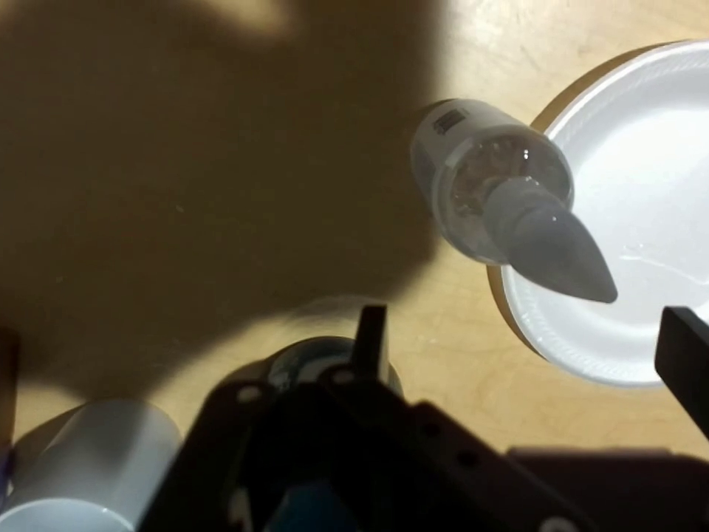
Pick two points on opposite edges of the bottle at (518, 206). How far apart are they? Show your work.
Actual size ≈ 5.3 cm
Edges: (448, 240), (572, 181)
Size in pixels = √((572 - 448)² + (240 - 181)²) = 137 px
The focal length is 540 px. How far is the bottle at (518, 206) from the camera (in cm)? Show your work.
Distance = focal length · actual size / size in pixels = 540 · 5.3 / 137 = 20.9 cm
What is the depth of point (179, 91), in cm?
27.1
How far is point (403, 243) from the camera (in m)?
0.320
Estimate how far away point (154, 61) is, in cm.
26.4
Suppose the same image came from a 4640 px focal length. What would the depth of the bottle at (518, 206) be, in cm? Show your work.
Distance = focal length · actual size / size in pixels = 4640 · 5.3 / 137 = 179.5 cm
